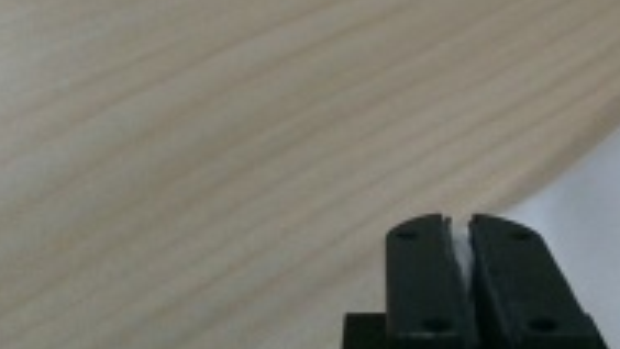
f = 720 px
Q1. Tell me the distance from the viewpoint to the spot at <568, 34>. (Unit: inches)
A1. Approx. 8.5 in

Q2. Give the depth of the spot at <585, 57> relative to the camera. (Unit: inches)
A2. Approx. 8.3 in

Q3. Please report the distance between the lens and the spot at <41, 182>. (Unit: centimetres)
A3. Approx. 17.6 cm

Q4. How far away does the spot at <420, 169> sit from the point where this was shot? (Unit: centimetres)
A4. Approx. 18.2 cm

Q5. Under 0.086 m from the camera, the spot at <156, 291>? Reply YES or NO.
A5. NO

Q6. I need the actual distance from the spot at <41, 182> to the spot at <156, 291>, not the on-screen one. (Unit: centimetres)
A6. Approx. 4.1 cm

